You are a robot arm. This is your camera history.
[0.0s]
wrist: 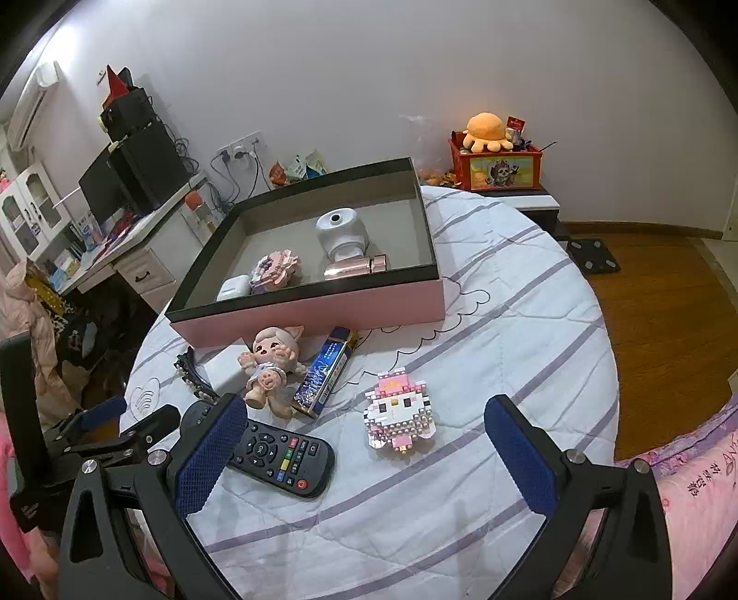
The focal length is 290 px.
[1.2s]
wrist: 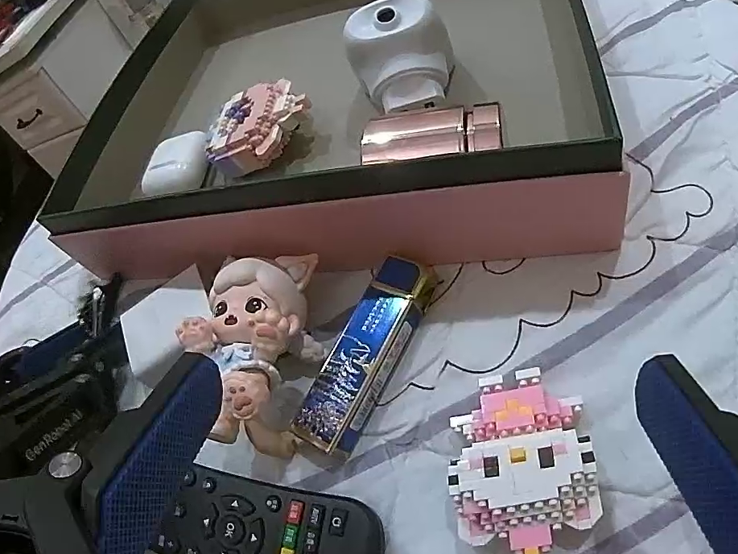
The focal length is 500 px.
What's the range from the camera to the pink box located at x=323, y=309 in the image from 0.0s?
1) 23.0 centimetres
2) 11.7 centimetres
1
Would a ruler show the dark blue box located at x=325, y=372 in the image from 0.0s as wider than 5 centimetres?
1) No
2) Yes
1
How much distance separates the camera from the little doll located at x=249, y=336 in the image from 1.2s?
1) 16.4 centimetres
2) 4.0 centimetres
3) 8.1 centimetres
1
